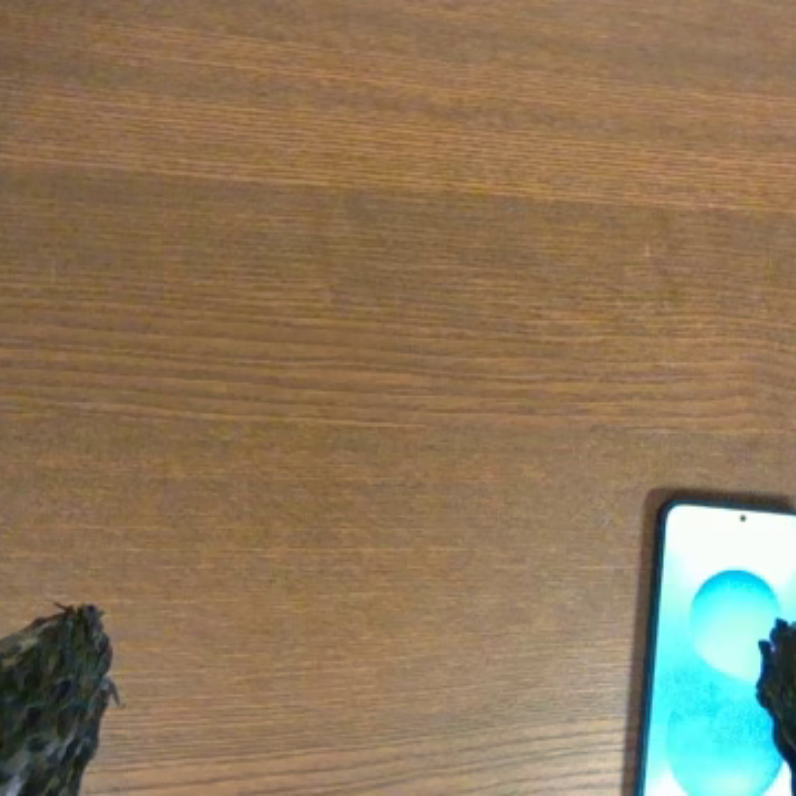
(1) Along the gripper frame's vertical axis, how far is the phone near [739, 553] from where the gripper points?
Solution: 13.2 centimetres down
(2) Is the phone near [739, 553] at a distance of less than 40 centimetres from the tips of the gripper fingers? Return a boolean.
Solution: true
